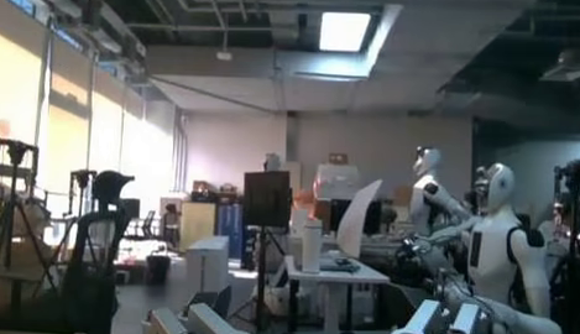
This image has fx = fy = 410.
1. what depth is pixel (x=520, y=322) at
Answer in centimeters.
146 cm.
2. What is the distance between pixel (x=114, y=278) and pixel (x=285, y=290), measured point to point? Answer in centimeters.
193 cm.
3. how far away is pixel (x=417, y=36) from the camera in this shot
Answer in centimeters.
531 cm.
